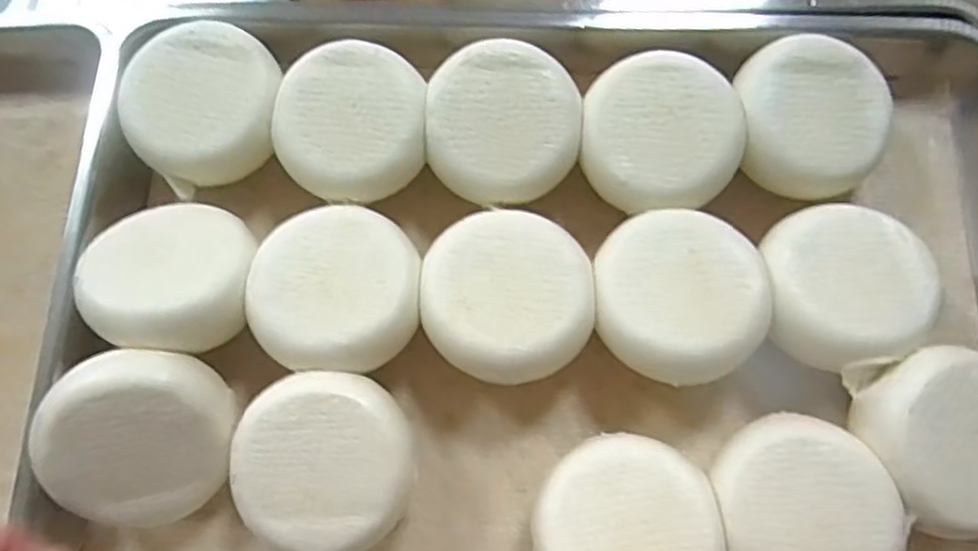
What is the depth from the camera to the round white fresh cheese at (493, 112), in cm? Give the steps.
Edge pixels: (503, 38), (503, 204)
Actual span across the view ≈ 10.5 cm
Apparent span = 204 − 38 = 166 px
Focal length ≈ 710 px
Depth = focal length × actual span / apparent span = 710 × 10.5 / 166 = 44.9 cm
